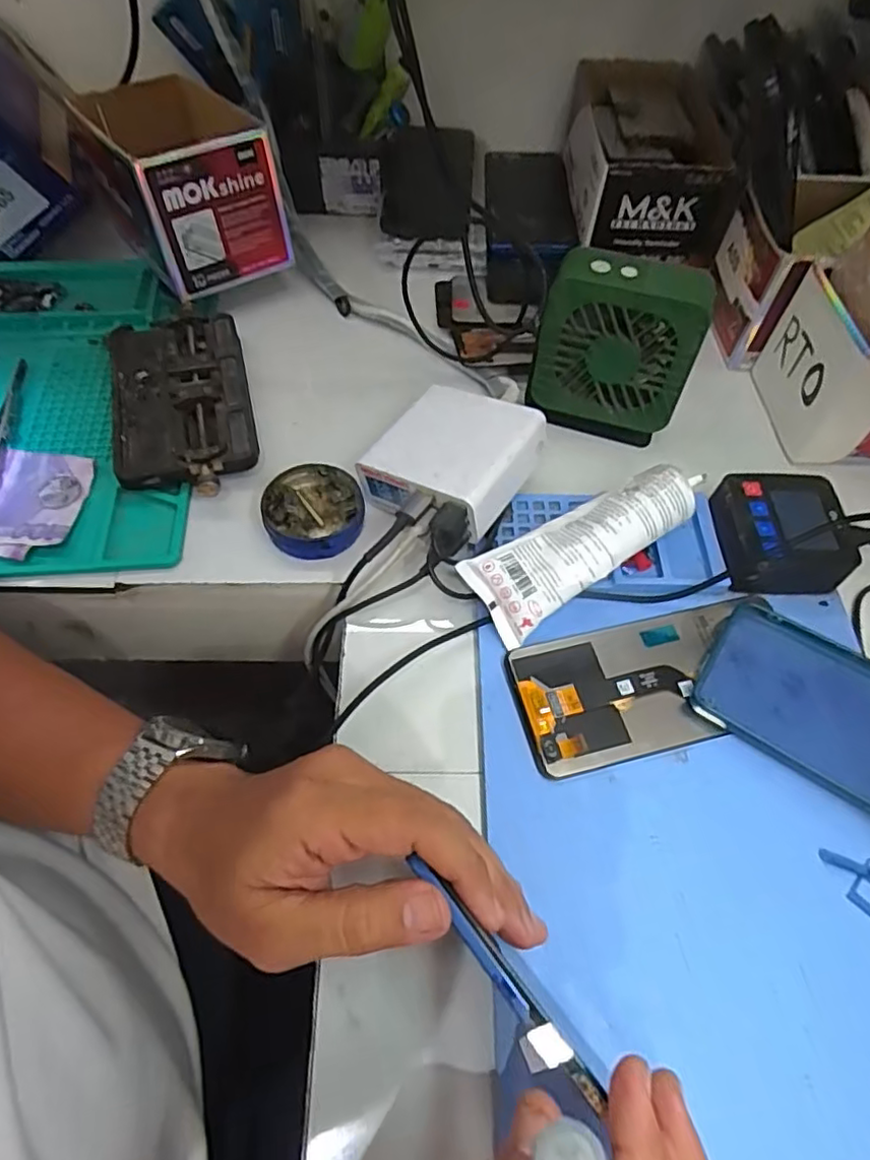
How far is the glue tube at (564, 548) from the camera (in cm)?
36.7
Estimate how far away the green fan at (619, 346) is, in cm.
41.5
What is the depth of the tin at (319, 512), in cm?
40.3
